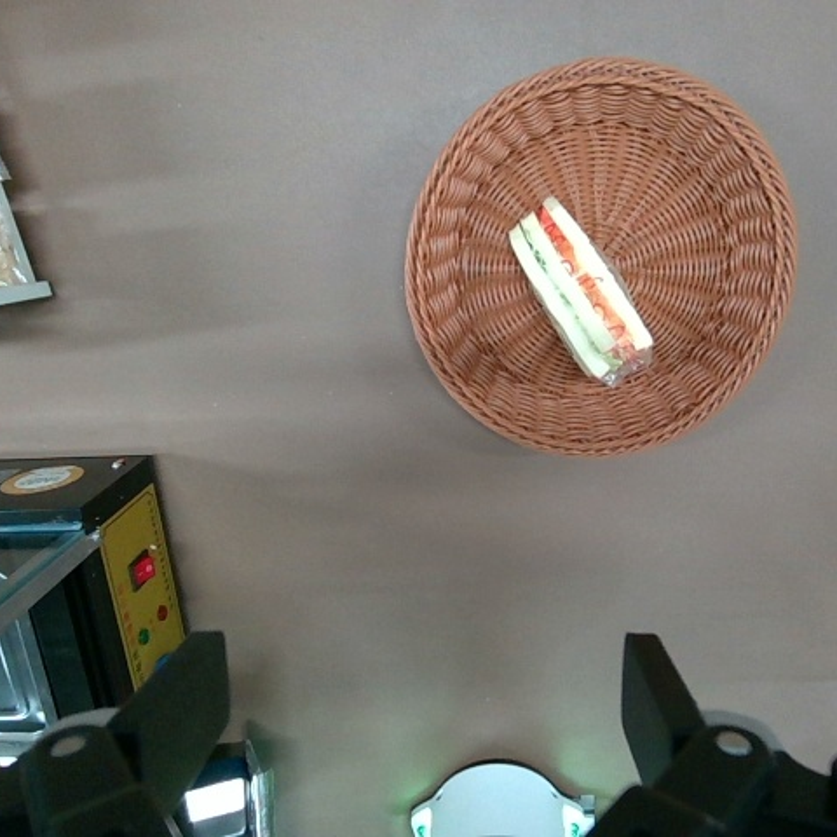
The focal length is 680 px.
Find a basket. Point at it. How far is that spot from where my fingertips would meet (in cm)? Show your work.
Where the fingertips would meet: at (430, 644), depth ~ 16.3 cm
Basket: at (668, 175), depth ~ 52.4 cm
Ahead = object depth - fingertip depth = 52.4 - 16.3 = 36.1 cm
Right of the fingertips ~ 15.8 cm
Down from the fingertips ~ -24.9 cm
Total distance = sqrt(ahead**2 + right**2 + down**2) = sqrt(36.1**2 + 15.8**2 + (-24.9)**2) = 46.6 cm
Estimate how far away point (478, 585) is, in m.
0.656
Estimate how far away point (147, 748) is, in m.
0.113
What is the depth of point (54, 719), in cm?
55.4
